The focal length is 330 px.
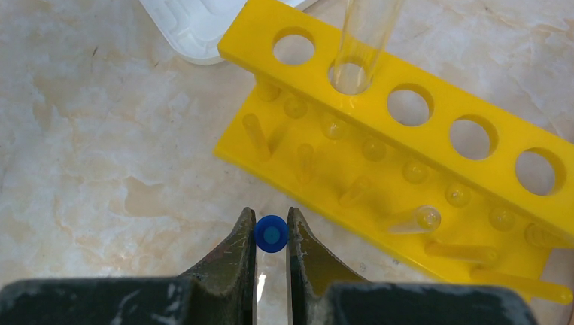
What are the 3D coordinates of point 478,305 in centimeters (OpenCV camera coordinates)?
(2.0, 1.5, 3.3)

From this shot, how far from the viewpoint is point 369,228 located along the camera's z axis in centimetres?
21.6

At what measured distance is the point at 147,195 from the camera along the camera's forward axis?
24.1 centimetres

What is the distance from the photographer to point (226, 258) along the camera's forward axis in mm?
88

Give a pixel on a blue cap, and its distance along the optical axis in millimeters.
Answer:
[271,233], 117 millimeters

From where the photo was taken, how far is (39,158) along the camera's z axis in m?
0.251

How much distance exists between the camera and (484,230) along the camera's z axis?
0.699 ft

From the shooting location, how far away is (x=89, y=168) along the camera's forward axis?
0.248m

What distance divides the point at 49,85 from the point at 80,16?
6.6cm

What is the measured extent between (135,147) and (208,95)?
0.070 m

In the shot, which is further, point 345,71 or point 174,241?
point 174,241

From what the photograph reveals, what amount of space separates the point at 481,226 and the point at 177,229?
209 millimetres

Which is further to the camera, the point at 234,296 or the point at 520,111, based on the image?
the point at 520,111

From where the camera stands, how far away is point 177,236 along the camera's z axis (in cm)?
23.3

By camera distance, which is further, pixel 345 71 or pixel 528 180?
pixel 528 180

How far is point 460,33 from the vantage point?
0.862 feet

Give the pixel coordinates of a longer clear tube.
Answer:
[364,34]

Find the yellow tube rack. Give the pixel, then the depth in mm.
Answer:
(417, 147), 149 mm

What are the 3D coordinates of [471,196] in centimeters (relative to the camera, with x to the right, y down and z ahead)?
(12.4, 2.3, 21.8)

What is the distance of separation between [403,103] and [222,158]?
0.144m
